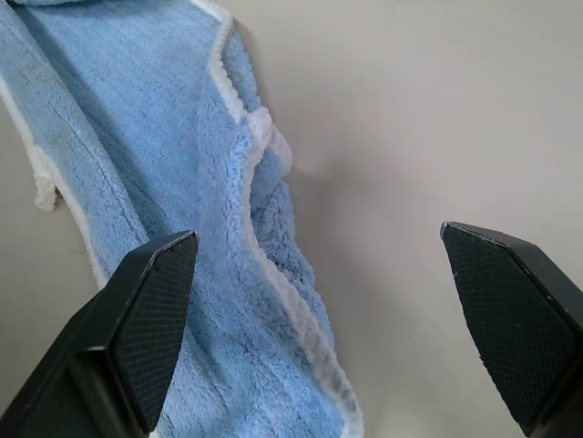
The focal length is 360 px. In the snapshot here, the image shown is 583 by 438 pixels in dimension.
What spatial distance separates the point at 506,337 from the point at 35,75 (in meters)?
0.263

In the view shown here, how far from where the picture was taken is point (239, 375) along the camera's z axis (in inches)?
5.67

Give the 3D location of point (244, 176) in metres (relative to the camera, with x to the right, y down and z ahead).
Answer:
(-0.015, -0.015, 0.131)

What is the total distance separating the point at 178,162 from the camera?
7.85 inches

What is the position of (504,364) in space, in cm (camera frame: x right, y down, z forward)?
(4.5, 3.0, 7.4)

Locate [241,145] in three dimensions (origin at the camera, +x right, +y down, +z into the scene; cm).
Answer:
(-1.7, -2.7, 13.3)

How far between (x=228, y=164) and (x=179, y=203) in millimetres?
65

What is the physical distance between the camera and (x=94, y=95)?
9.02 inches

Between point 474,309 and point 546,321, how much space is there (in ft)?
0.079

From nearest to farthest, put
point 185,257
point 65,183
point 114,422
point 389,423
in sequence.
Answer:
1. point 114,422
2. point 185,257
3. point 389,423
4. point 65,183

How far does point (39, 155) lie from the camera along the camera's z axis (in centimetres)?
20.5

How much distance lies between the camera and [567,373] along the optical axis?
2.39 inches

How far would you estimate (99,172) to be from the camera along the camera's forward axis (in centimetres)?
17.9

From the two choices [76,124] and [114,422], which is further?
[76,124]

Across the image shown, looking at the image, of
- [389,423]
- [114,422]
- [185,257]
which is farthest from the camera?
[389,423]

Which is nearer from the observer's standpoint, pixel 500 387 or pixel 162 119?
pixel 500 387

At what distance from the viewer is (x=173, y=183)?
19.3 centimetres

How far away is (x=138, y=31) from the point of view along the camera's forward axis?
25.6 centimetres

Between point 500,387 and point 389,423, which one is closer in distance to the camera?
point 500,387

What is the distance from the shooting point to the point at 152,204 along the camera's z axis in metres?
0.189

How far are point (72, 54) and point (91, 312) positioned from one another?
0.830 ft

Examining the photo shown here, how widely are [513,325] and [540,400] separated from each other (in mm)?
14
